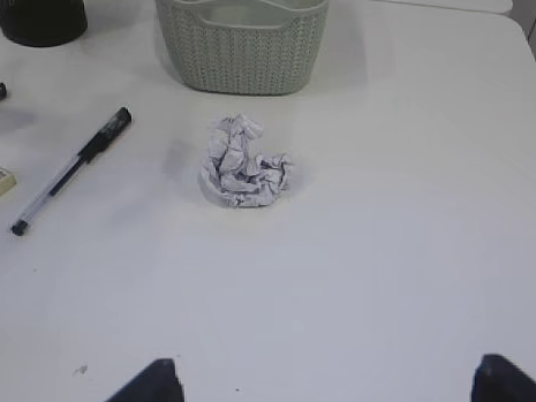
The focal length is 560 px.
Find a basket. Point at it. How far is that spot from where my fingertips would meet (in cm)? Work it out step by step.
Where the fingertips would meet: at (325, 372), depth ≈ 12.1 cm
Basket: at (232, 46), depth ≈ 48.0 cm
Ahead = object depth − fingertip depth = 48.0 − 12.1 = 35.9 cm
Right of the fingertips ≈ -8.2 cm
Down from the fingertips ≈ -20.1 cm
Straight-line distance = √(ahead² + right² + down²) = √(35.9² + (-8.2)² + (-20.1)²) = 42.0 cm
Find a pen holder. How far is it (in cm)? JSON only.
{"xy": [40, 23], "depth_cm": 53.1}
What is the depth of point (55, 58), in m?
0.54
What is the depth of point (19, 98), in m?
0.50
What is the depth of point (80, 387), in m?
0.34
